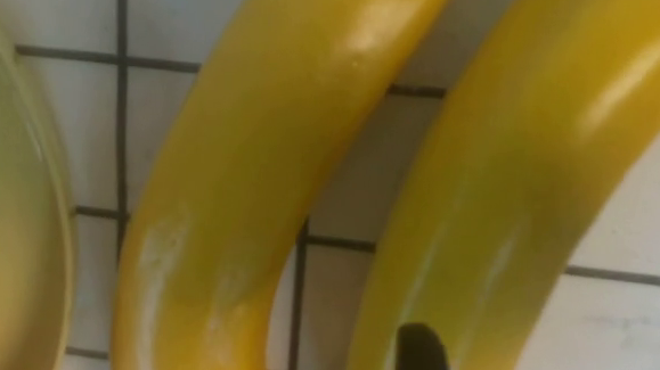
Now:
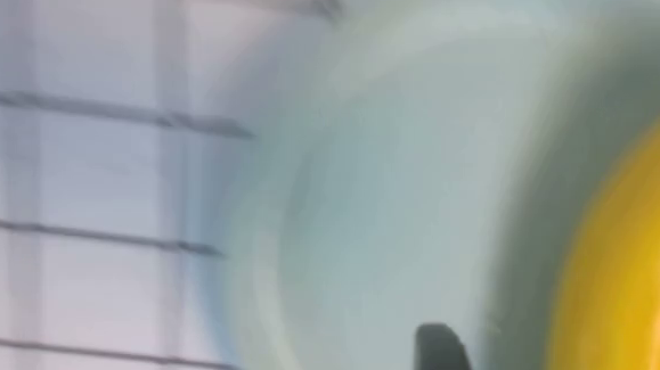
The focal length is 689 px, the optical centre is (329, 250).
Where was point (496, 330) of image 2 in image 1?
out of view
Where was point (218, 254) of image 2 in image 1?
out of view
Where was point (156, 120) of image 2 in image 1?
out of view
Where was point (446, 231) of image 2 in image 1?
out of view
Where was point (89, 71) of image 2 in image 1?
out of view
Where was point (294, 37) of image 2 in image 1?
out of view
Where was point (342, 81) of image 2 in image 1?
out of view
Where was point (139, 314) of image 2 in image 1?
out of view
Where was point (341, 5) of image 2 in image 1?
out of view
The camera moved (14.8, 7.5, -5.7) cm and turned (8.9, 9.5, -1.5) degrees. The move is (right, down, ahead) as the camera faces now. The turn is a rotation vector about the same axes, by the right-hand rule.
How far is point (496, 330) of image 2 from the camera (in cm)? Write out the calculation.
Same point in image 1: out of view, so can't triangulate
Depth by eye ≈ 24.5 cm
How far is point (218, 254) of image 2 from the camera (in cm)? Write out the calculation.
Same point in image 1: out of view, so can't triangulate
Depth by eye ≈ 24.5 cm
